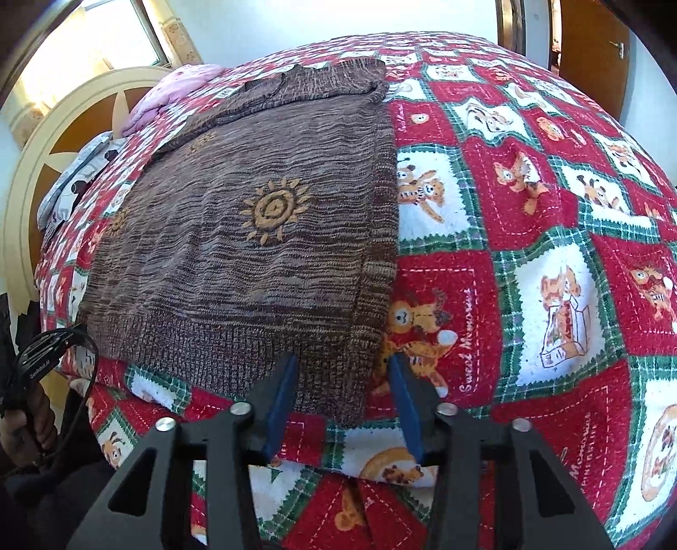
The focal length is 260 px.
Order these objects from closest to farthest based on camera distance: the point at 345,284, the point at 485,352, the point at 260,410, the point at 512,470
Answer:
the point at 512,470 → the point at 260,410 → the point at 485,352 → the point at 345,284

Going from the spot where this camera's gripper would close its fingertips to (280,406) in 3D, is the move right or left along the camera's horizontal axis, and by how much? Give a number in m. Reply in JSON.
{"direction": "left", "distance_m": 0.022}

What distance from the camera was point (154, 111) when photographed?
81.7 cm

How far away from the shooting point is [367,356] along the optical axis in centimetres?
11.7

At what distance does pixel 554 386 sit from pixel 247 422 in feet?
0.472

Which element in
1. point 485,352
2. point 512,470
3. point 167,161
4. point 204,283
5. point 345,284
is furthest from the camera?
point 167,161

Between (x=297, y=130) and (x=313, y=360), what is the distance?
211mm

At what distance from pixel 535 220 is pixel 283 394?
15.9 cm

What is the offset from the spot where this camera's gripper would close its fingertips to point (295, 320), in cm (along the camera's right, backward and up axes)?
(-2.4, -0.2, 2.1)

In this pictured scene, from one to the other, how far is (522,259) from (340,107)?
0.228m

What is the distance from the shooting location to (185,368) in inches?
5.53

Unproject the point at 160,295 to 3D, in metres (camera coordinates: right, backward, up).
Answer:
(-0.133, -0.159, -0.003)

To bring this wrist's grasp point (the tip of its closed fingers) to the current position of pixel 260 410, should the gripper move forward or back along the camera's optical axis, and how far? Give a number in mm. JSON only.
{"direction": "back", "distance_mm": 53}

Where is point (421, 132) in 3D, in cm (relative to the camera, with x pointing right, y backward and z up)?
(6.6, -17.6, 12.9)

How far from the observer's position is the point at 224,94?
505mm

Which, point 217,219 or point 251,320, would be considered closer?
point 251,320

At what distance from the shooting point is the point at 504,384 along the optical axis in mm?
102

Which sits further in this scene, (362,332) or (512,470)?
(362,332)

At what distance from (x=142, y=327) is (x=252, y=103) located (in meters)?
0.315

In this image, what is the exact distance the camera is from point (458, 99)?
201 mm

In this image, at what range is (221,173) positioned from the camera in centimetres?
21.0

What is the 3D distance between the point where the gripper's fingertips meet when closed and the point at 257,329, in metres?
0.049

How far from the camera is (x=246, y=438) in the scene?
6.5 centimetres

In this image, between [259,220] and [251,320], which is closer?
[251,320]

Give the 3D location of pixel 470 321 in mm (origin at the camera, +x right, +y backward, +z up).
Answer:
(62, -113, -15)

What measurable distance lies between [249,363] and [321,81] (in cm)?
37.4

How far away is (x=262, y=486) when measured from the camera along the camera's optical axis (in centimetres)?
11.8
